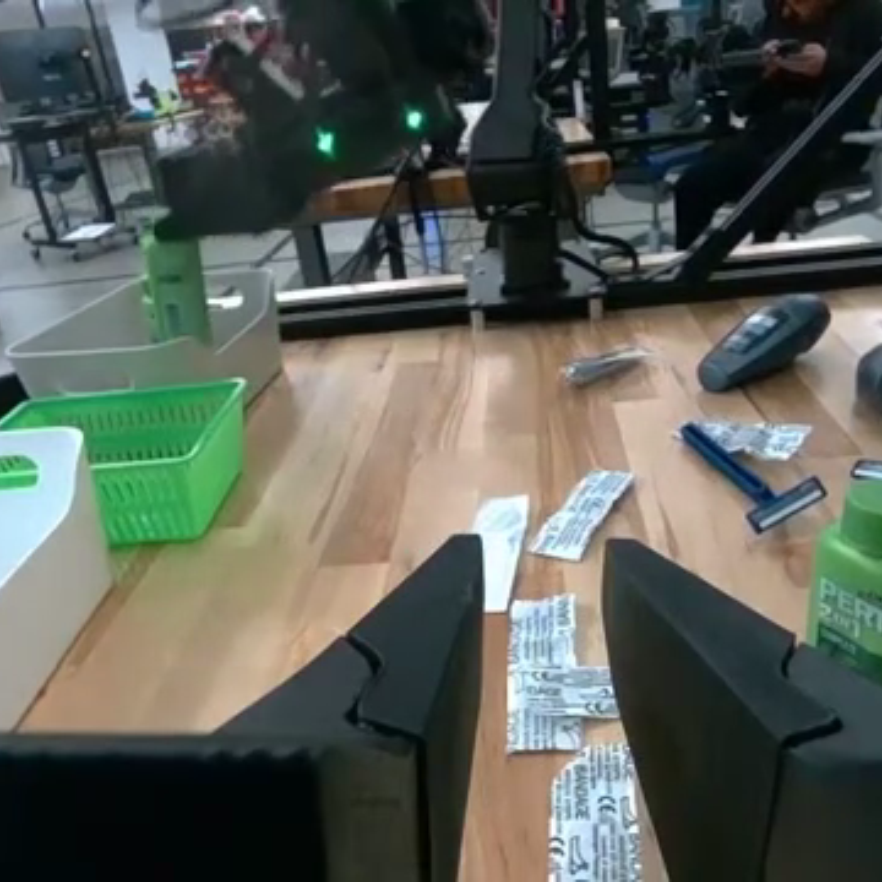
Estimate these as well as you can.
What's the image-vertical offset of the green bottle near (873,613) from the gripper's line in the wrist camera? Down 7.6 centimeters
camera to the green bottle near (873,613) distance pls 24.4 centimeters
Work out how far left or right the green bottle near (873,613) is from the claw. Right 11.3 centimeters
